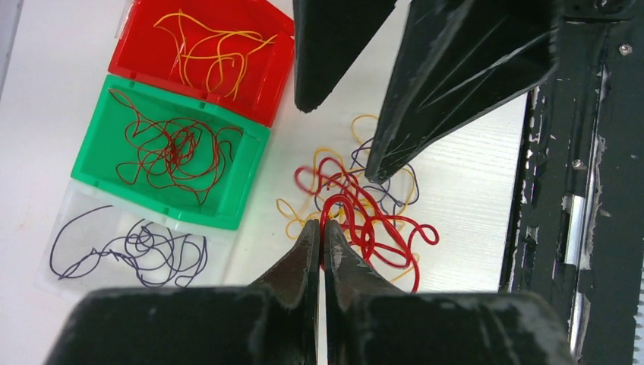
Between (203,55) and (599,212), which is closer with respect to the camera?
(599,212)

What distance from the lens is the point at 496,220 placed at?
345 mm

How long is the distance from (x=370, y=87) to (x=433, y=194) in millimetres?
141

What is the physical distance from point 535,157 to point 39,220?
2.067 ft

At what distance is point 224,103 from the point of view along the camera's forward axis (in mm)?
330

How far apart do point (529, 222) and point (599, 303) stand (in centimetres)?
9.7

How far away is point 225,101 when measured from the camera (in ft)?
1.084

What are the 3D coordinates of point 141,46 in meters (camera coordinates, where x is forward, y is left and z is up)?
(0.370, 0.211, 0.156)

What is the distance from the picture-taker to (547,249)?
0.333 metres

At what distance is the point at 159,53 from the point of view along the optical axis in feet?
1.297

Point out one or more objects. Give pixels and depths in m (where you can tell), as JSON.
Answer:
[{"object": "red bin", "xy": [144, 46], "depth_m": 0.374}, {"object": "thick red cable", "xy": [380, 228]}, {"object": "green bin", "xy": [106, 152], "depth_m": 0.368}, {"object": "clear bin", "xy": [68, 220]}]

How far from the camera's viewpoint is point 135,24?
35.7cm

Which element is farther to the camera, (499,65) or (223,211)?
(223,211)

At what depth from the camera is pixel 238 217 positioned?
36.3 cm

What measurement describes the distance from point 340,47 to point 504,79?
0.077m

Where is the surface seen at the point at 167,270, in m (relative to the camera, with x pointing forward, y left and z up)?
(0.401, 0.196, -0.106)

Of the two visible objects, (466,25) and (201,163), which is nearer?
(466,25)

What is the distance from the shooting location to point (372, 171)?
0.133m
